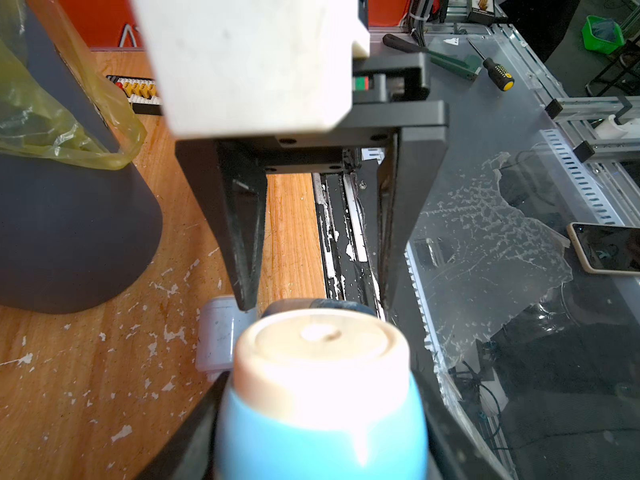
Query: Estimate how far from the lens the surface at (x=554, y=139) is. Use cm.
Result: ~51.4 centimeters
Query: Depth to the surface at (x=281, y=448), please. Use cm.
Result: ~5.6 centimeters
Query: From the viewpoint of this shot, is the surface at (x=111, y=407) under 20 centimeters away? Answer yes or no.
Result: no
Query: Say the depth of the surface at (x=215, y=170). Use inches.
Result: ~4.2 inches
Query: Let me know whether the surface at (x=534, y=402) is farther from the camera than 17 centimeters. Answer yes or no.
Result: yes
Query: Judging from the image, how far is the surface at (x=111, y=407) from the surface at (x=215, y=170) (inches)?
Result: ~12.6 inches
